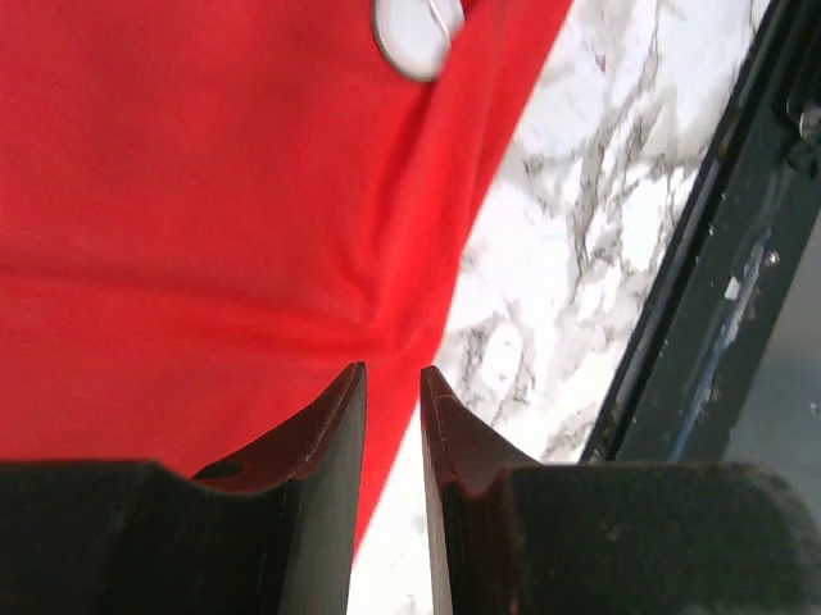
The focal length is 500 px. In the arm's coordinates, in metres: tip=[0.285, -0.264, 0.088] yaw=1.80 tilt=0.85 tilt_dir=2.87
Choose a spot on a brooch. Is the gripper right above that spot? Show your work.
Brooch: at (416, 32)
Spot straight below the gripper: (321, 338)
Error right in the image ≈ 0.040 m
Error up in the image ≈ 0.123 m
Image right, in the arm's axes = (cos(yaw), sin(yaw)) = (cos(1.80), sin(1.80)) = (-0.227, 0.974)
Image up, in the arm's axes = (-sin(yaw), cos(yaw)) = (-0.974, -0.227)
Move = error right * image right + error up * image up = 0.040 * (-0.227, 0.974) + 0.123 * (-0.974, -0.227) = (-0.129, 0.011) m
Target = tip + move = (0.285, -0.264) + (-0.129, 0.011) = (0.156, -0.253) m
Distance to move = sqrt((-0.129)^2 + 0.011^2) = 0.129 m
Lined up (within 0.02 m)? 0.129 >= 0.02, so no
